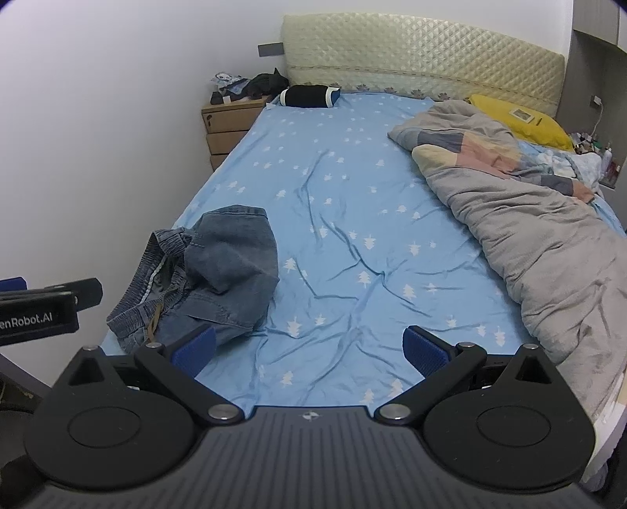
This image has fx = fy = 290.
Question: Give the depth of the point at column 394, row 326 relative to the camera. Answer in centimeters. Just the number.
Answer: 54.7

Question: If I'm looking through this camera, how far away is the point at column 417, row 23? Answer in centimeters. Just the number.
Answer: 110.1

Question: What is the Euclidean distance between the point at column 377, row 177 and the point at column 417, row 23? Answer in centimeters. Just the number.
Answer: 108.4

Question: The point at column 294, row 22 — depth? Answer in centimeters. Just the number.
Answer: 124.3

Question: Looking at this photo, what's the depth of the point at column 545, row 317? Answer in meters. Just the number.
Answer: 0.427

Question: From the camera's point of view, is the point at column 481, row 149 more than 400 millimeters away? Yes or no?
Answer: Yes.

